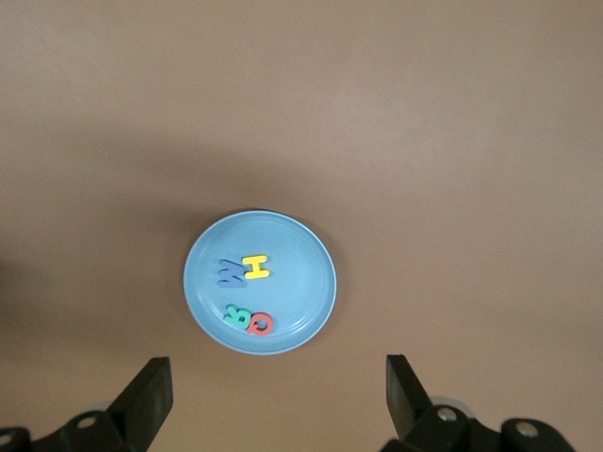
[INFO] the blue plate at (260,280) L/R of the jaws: Left
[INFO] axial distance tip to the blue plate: 32.2 cm
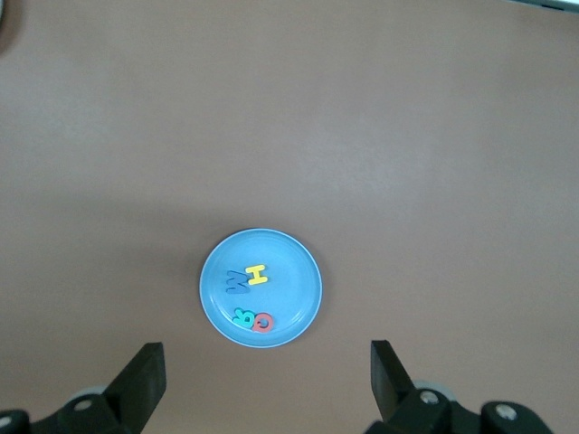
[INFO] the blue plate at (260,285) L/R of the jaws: Left
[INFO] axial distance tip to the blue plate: 41.0 cm
